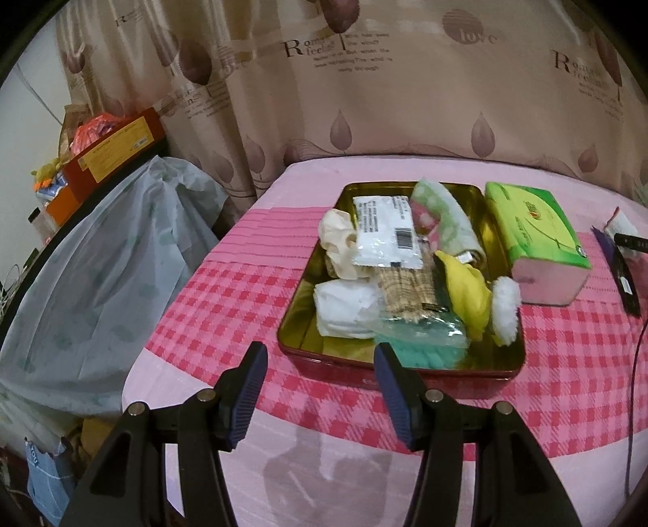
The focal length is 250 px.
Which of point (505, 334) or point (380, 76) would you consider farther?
point (380, 76)

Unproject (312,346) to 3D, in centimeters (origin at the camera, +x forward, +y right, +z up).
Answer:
(20.3, -0.6, -5.8)

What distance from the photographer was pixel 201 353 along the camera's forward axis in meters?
0.24

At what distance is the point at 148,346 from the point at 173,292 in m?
0.44

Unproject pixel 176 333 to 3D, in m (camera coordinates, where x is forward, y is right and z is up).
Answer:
(0.264, -0.176, -0.068)

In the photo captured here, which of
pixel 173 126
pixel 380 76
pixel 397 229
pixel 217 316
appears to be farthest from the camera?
pixel 173 126

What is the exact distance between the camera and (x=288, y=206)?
15.86 inches

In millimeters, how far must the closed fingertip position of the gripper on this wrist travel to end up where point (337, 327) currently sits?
61

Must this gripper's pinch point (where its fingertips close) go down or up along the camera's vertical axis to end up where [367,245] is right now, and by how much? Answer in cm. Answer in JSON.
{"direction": "up", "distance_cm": 6.1}

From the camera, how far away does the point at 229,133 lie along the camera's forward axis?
471 millimetres

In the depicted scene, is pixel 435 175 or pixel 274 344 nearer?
pixel 274 344

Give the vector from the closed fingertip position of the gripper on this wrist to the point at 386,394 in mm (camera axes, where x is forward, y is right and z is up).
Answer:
(-41, 27, -12)

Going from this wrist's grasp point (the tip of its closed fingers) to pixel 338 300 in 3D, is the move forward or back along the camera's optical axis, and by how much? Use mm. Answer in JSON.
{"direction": "forward", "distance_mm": 72}

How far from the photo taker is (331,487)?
0.422 feet

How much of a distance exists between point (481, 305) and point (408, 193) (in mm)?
195

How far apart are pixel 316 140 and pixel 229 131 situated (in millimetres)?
203

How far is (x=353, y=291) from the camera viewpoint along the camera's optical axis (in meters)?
0.21

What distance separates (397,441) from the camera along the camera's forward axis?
0.14 m

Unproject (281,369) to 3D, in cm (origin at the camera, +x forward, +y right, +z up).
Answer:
(20.7, -3.4, -8.0)

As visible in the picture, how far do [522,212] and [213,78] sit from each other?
621mm

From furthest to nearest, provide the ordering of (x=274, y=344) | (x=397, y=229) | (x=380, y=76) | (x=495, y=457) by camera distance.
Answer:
(x=380, y=76) > (x=274, y=344) > (x=397, y=229) > (x=495, y=457)

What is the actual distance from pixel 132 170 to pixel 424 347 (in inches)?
31.94

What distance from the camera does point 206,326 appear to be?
26.1cm

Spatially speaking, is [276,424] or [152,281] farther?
[152,281]

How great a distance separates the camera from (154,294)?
2.033ft

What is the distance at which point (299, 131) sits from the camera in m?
0.49

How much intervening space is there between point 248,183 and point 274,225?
0.27 meters
